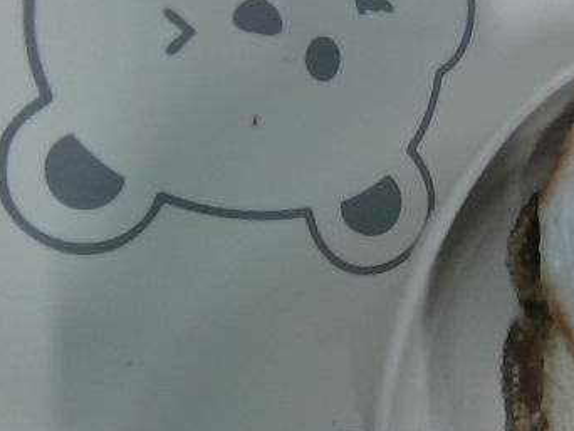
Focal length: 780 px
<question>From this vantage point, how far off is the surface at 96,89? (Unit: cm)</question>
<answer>17.4 centimeters</answer>
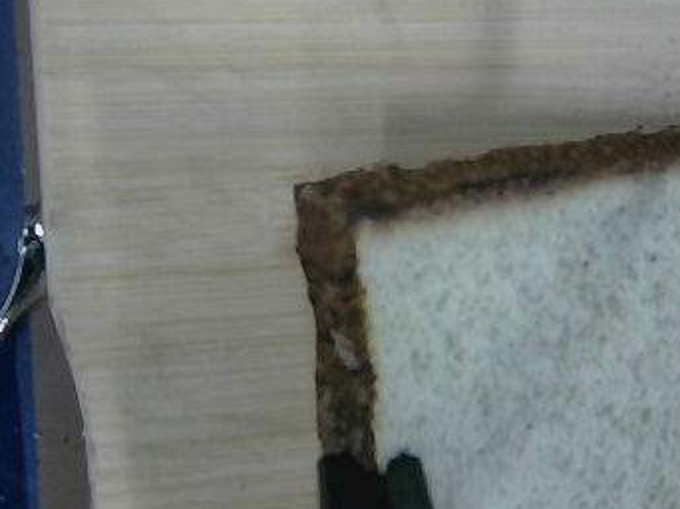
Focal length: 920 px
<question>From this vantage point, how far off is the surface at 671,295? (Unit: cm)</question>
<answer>17.7 centimeters</answer>
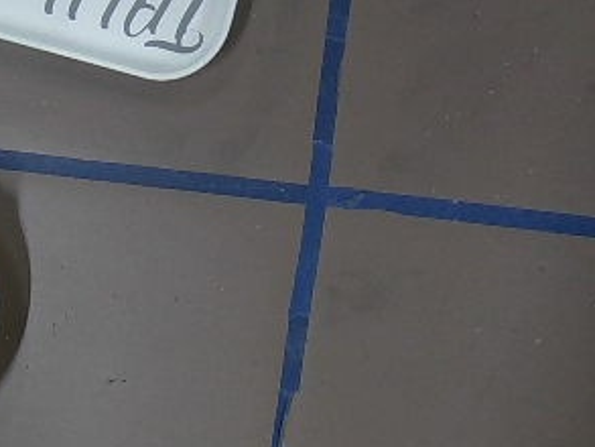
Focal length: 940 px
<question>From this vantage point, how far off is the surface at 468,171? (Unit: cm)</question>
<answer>47.7 centimeters</answer>
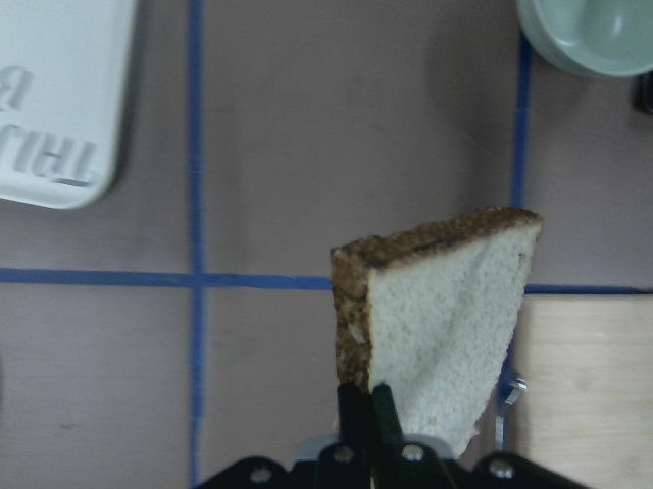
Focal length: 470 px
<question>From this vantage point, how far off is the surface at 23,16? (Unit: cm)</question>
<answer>30.4 centimeters</answer>
